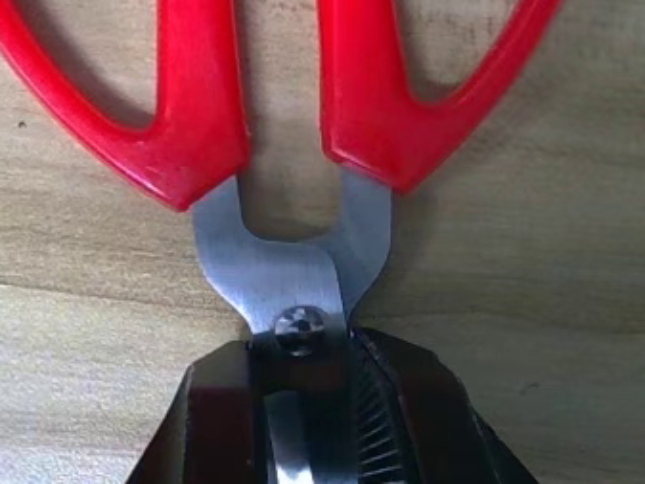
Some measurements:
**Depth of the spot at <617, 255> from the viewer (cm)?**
11.4

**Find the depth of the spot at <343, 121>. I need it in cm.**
10.4

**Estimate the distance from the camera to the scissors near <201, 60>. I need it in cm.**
10.5

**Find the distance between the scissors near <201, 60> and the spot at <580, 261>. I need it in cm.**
6.1

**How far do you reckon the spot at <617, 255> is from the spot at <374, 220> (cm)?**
3.7

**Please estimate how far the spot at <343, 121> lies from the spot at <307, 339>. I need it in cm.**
3.0

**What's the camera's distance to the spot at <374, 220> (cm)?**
10.4

